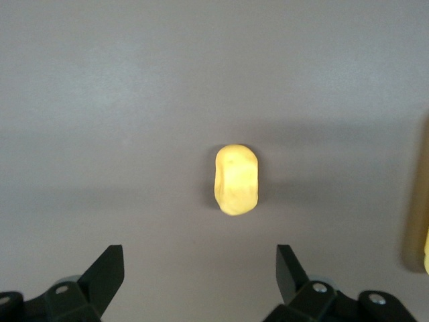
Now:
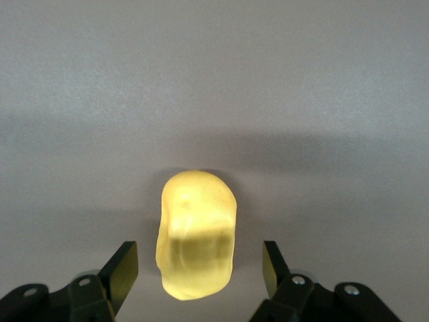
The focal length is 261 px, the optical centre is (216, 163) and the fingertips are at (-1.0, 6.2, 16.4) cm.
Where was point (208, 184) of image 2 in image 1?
[242, 150]
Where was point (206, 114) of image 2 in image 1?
[238, 107]
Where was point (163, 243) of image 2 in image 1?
[219, 184]
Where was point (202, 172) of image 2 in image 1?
[238, 145]
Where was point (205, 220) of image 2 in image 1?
[241, 169]
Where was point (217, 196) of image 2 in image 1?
[247, 156]
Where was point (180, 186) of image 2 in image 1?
[226, 152]
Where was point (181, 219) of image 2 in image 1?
[229, 169]
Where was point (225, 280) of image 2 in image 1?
[255, 202]
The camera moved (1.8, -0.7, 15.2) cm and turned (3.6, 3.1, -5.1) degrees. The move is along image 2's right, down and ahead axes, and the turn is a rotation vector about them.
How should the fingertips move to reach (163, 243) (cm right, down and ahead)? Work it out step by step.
Same point in image 1: (219, 184)
Lens distortion: small
Corrected for the turn = (219, 184) rotated by (-3.6, -3.1, 5.1) degrees = (202, 200)
Shift in y = 200 − 243 = -43 px
Pixels from centre = 200 − 163 = 37 px
Depth = (focal length × move down − pixels from centre × move ahead) ÷ shift = (261 × (-0.7) − 37 × 15.2) ÷ (-43) = (-182.7 − 562.4) ÷ (-43) = -745.1 ÷ (-43) = 17.3 cm
Right of the camera = (x − centre x) × depth ÷ focal length = (163 − 216) × 17.3 ÷ 261 = -3.5 cm
Down from the camera = (y − centre y) × depth ÷ focal length = (243 − 163) × 17.3 ÷ 261 = 5.3 cm
From the fingertips = (right, down, depth) − fingertips = (-3.5, 5.3, 17.3) − (-1.0, 6.2, 16.4) = (-2.5, -0.9, 0.9) cm
Between the fingers? maybe
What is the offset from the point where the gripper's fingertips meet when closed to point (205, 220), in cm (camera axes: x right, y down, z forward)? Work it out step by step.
Same point in image 1: (241, 169)
Lens distortion: small
Corrected for the turn = (241, 169) rotated by (-3.6, -3.1, 5.1) degrees = (226, 187)
Shift in y = 187 − 220 = -33 px
Pixels from centre = 187 − 163 = 24 px
Depth = (focal length × move down − pixels from centre × move ahead) ÷ shift = (261 × (-0.7) − 24 × 15.2) ÷ (-33) = (-182.7 − 364.8) ÷ (-33) = -547.5 ÷ (-33) = 16.6 cm
Right of the camera = (x − centre x) × depth ÷ focal length = (205 − 216) × 16.6 ÷ 261 = -0.7 cm
Down from the camera = (y − centre y) × depth ÷ focal length = (220 − 163) × 16.6 ÷ 261 = 3.6 cm
From the fingertips = (right, down, depth) − fingertips = (-0.7, 3.6, 16.6) − (-1.0, 6.2, 16.4) = (0.3, -2.6, 0.2) cm
Between the fingers? no
